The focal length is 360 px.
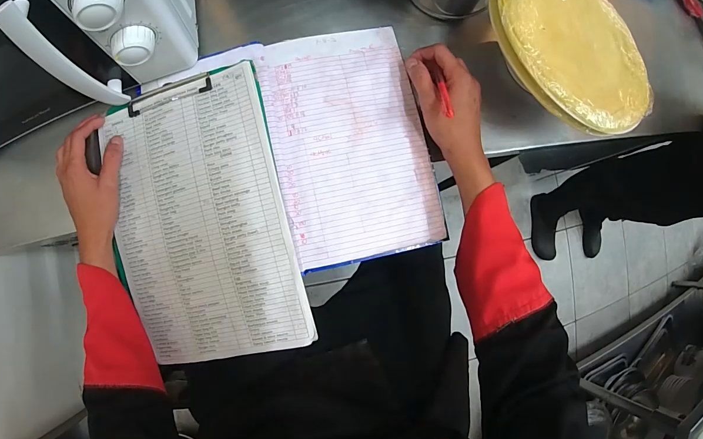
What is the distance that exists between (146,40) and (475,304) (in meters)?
0.427

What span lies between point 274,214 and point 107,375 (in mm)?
261

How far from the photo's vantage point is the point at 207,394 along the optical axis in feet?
1.498

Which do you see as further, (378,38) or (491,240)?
(378,38)

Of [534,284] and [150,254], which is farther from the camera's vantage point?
[150,254]

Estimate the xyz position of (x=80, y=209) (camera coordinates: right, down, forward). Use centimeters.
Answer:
(-30.4, -1.3, 32.6)

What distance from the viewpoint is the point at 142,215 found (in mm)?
374

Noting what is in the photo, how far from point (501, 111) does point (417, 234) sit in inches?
8.46

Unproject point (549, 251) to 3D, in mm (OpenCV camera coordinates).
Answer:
(783, 122, 1268)

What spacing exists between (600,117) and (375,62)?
0.274 m

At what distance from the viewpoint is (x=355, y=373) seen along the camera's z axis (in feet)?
1.526

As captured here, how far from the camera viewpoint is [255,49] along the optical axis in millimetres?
384

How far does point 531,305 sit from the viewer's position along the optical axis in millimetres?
332

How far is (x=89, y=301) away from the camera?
318mm

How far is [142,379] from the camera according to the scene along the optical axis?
30.6 centimetres

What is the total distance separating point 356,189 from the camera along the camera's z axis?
15.90 inches

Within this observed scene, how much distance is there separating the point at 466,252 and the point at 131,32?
413 mm

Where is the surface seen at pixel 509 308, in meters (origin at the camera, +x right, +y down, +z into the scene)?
(0.163, 0.089, 0.337)

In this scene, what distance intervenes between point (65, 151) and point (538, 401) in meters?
0.590

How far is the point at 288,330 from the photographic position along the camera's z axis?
0.385 m
